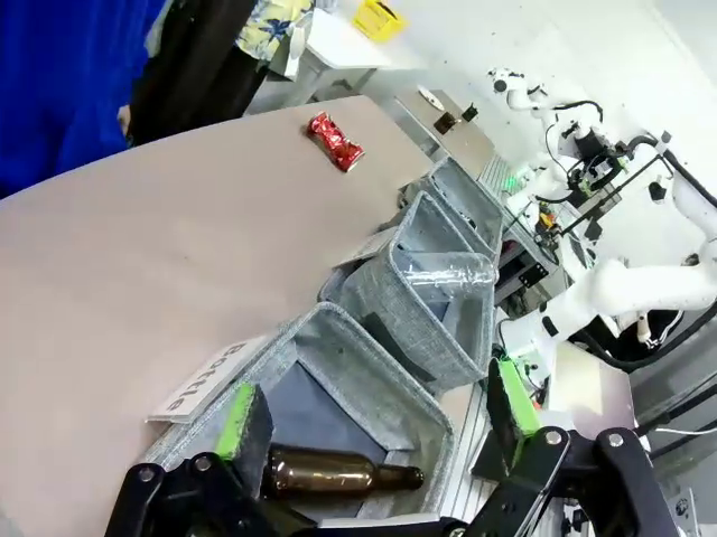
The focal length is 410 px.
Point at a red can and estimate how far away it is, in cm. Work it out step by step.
Position in the image: (336, 142)
Edges: (311, 119), (355, 163)
Size in pixels = √((355 - 311)² + (163 - 119)²) = 62 px
Real size ≈ 12.0 cm
Depth = focal length · real size / size in pixels = 410 · 12.0 / 62 = 79.4 cm
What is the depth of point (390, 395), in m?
0.461
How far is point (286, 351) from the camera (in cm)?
43.2
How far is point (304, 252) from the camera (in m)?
0.564
